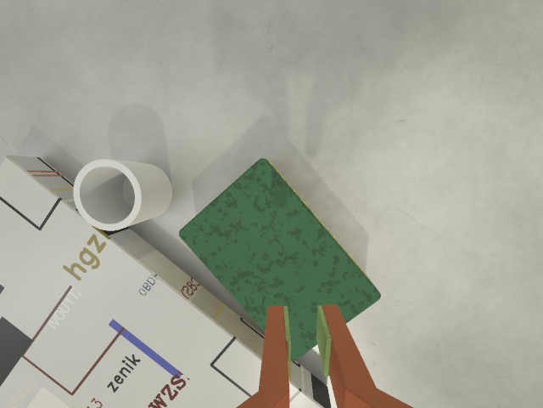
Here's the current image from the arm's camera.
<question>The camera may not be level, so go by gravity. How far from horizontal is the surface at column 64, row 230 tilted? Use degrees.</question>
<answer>~0 deg</answer>
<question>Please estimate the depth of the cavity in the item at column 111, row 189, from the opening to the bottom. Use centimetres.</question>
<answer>~3.1 centimetres</answer>
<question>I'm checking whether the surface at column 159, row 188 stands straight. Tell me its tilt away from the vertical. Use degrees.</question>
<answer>~1 deg</answer>
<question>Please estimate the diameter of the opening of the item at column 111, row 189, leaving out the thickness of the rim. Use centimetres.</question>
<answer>~2.9 centimetres</answer>
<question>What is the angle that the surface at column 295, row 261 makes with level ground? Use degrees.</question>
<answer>~0 deg</answer>
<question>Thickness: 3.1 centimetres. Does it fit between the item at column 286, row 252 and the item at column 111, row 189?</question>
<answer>no</answer>
